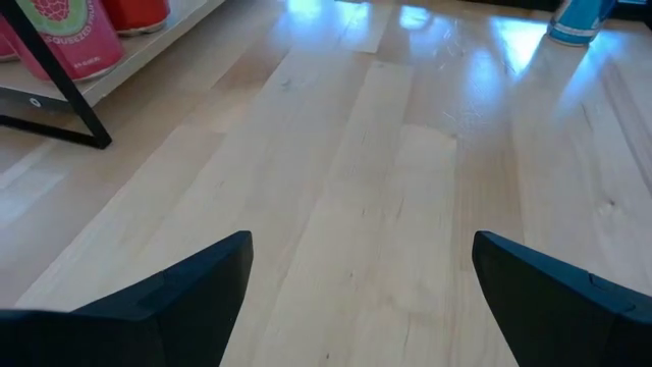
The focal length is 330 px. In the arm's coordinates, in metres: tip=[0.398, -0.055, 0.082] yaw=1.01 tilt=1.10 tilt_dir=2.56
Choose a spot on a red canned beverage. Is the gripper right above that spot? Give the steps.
Red canned beverage: at (71, 21)
Going straight down, the gripper lands at: (341, 336)
Gap right in the picture ≈ -0.178 m
Gap up in the picture ≈ 0.163 m
Picture right, in the arm's axes = (cos(yaw), sin(yaw)) = (cos(1.01), sin(1.01)) = (0.532, 0.847)
Picture up, in the arm's axes = (-sin(yaw), cos(yaw)) = (-0.847, 0.532)
Move = gap right × picture right + gap up × picture up = -0.178 × (0.532, 0.847) + 0.163 × (-0.847, 0.532) = (-0.233, -0.064) m
Target = tip + move = (0.398, -0.055) + (-0.233, -0.064) = (0.165, -0.119) m
Length of the move = √((-0.233)² + (-0.064)²) = 0.242 m
Lined up (within 0.02 m)? 0.242 ≥ 0.02, so no
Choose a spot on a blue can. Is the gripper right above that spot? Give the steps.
Blue can: at (578, 19)
Going straight down, the gripper lands at: (341, 336)
Gap right in the picture ≈ 0.275 m
Gap up in the picture ≈ 0.333 m
Picture right, in the arm's axes = (cos(yaw), sin(yaw)) = (cos(1.01), sin(1.01)) = (0.532, 0.847)
Picture up, in the arm's axes = (-sin(yaw), cos(yaw)) = (-0.847, 0.532)
Move = gap right × picture right + gap up × picture up = 0.275 × (0.532, 0.847) + 0.333 × (-0.847, 0.532) = (-0.136, 0.410) m
Target = tip + move = (0.398, -0.055) + (-0.136, 0.410) = (0.262, 0.355) m
Length of the move = √((-0.136)² + 0.410²) = 0.432 m
Lined up (within 0.02 m)? 0.432 ≥ 0.02, so no
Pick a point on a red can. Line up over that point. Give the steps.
Red can: at (139, 15)
Going straight down, the gripper lands at: (341, 336)
Gap right in the picture ≈ -0.170 m
Gap up in the picture ≈ 0.231 m
Picture right, in the arm's axes = (cos(yaw), sin(yaw)) = (cos(1.01), sin(1.01)) = (0.532, 0.847)
Picture up, in the arm's axes = (-sin(yaw), cos(yaw)) = (-0.847, 0.532)
Move = gap right × picture right + gap up × picture up = -0.170 × (0.532, 0.847) + 0.231 × (-0.847, 0.532) = (-0.286, -0.021) m
Target = tip + move = (0.398, -0.055) + (-0.286, -0.021) = (0.112, -0.076) m
Length of the move = √((-0.286)² + (-0.021)²) = 0.287 m
Lined up already (within 0.02 m)? 0.287 ≥ 0.02, so no
